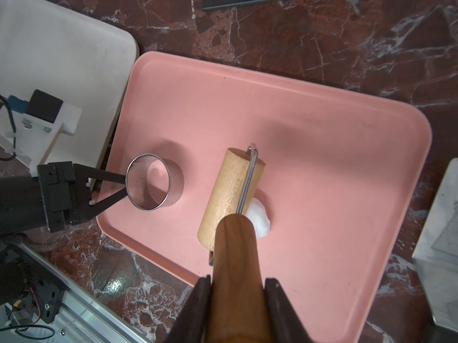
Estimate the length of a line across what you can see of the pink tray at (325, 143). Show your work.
Real size ≈ 38.0 cm
Edges: (116, 134), (396, 237)
Size in the image = √((396 − 116)² + (237 − 134)²) = 298 px
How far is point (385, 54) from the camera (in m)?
0.21
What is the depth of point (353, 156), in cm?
21.6
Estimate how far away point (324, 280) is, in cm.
22.3
